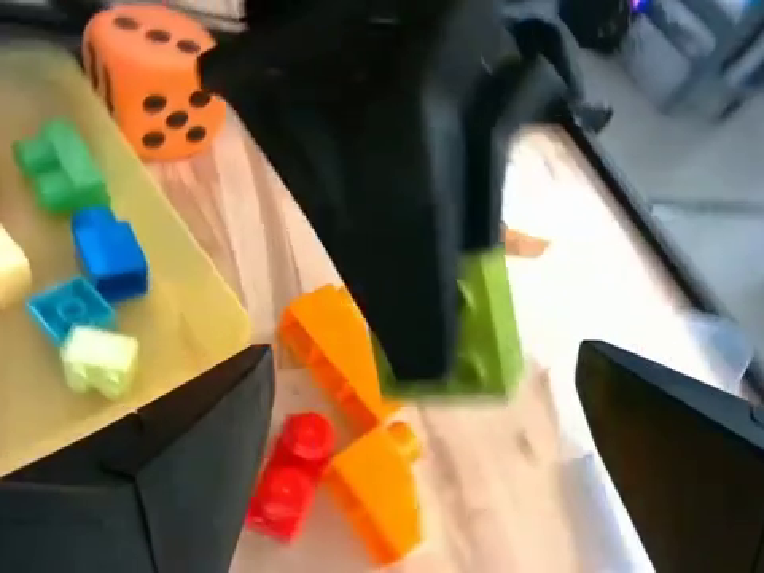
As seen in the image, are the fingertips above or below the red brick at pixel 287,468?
The fingertips appear above the red brick at pixel 287,468 in the image.
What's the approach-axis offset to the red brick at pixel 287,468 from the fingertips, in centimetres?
The red brick at pixel 287,468: 12.1 centimetres.
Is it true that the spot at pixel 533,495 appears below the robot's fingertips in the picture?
Yes.
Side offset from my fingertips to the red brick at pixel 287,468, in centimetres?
Close to 6.3 centimetres left.
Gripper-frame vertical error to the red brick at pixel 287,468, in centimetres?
You'd move 12.8 centimetres down.
